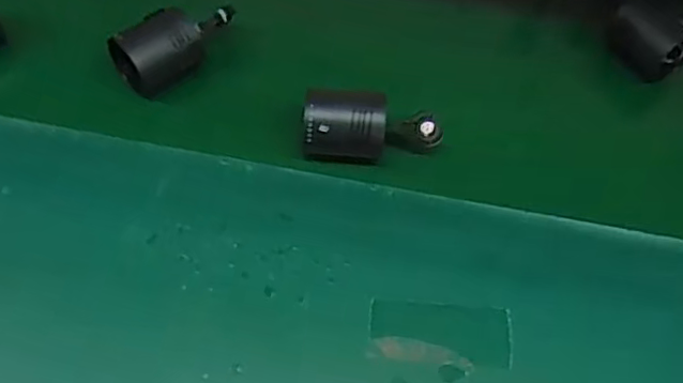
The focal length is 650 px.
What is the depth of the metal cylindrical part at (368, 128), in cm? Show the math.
Opposite edges: (302, 126), (444, 133)
Actual span ≈ 11.7 cm
Span in pixels = √((444 − 302)² + (133 − 126)²) = 142 px
Depth = focal length × actual span / span in pixels = 650 × 11.7 / 142 = 53.6 cm
